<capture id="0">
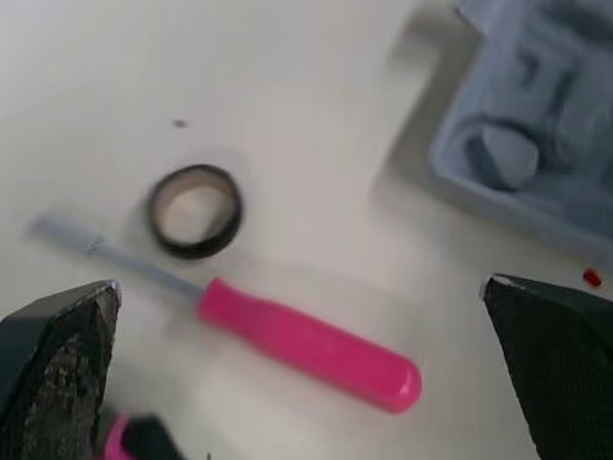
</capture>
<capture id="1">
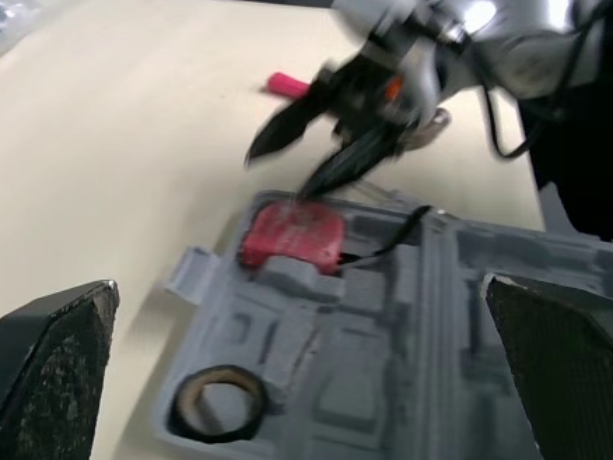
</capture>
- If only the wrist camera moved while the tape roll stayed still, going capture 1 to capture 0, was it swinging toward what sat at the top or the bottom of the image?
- The bottom.
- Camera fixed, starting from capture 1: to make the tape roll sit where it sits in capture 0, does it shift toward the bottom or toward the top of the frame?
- Toward the top.
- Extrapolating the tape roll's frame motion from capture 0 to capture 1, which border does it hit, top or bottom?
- Bottom.
